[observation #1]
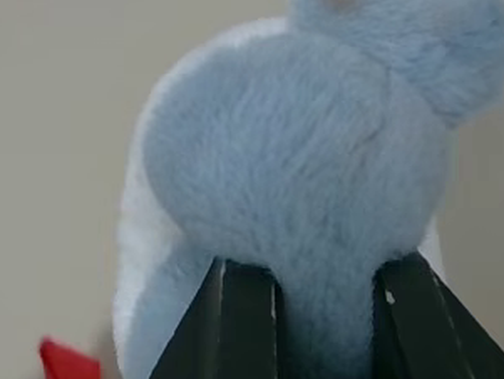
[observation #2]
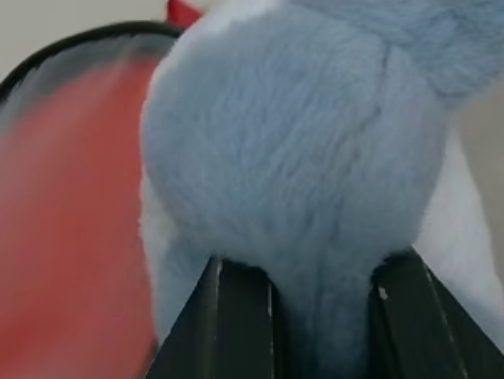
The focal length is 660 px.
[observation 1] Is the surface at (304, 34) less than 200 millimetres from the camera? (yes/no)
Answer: Yes.
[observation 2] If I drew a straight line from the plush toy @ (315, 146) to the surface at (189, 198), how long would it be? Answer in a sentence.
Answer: It comes to 16 millimetres.
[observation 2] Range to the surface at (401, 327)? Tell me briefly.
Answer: Roughly 69 millimetres from the viewpoint.
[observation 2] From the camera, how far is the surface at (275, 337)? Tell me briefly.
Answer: Roughly 68 millimetres from the viewpoint.
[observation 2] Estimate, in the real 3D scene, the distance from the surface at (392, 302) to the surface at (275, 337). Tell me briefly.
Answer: roughly 14 millimetres
